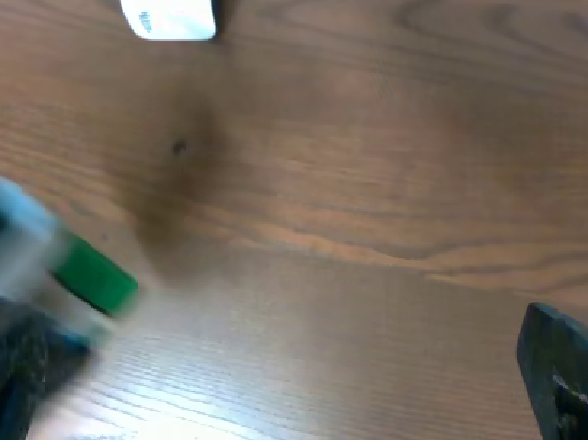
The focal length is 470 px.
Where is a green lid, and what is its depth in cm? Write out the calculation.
Location: (92, 278)
Edge pixels: (67, 258), (125, 303)
Apparent size = √((125 - 67)² + (303 - 258)²) = 73 px
True size ≈ 4.4 cm
Distance from the camera = focal length · true size / apparent size = 470 · 4.4 / 73 = 28.3 cm
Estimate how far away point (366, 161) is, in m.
0.45
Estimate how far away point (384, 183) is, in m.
0.44
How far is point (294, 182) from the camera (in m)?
0.45
